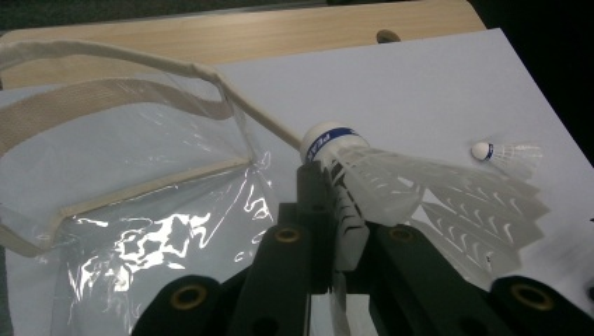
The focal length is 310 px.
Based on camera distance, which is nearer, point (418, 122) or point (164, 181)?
point (164, 181)

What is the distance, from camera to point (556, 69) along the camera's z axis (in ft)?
2.171

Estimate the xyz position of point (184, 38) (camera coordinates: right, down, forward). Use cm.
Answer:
(-15.6, -17.9, 41.6)

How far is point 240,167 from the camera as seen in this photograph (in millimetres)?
359

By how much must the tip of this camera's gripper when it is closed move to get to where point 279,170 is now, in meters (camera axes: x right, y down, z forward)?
(-0.032, -0.005, 0.260)

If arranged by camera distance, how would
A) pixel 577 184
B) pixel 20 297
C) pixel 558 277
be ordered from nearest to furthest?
pixel 20 297 < pixel 558 277 < pixel 577 184

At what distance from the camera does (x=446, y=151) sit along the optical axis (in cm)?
45.1

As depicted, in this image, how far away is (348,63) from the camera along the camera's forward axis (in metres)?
0.458

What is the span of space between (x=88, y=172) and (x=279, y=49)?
11.79 inches

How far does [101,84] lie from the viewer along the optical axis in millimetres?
205

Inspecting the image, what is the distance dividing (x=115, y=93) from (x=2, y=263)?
212 mm

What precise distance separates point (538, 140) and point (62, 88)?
642mm

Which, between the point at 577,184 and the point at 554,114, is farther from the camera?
the point at 554,114

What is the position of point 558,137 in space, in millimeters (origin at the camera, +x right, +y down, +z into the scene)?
(452, -53, 522)

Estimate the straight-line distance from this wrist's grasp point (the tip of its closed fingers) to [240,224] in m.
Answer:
0.243

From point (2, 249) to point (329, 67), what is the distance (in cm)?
42.6

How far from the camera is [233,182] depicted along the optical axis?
1.155 ft

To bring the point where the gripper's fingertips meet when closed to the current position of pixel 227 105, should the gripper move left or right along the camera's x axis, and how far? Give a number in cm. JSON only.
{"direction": "left", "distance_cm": 5.7}

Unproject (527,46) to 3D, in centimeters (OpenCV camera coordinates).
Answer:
(52.3, -27.6, 68.5)

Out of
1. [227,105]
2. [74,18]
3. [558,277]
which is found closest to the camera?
[227,105]

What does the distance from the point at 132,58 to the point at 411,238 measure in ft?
0.576

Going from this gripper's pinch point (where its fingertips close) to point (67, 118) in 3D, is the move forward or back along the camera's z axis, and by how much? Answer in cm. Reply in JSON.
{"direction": "forward", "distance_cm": 9.3}

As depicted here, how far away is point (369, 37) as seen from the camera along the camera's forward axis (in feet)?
1.704

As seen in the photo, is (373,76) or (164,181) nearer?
(164,181)

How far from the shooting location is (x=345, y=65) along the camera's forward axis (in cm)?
45.6

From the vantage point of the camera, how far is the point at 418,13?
0.575 m

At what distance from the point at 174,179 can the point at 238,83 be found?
0.502 ft
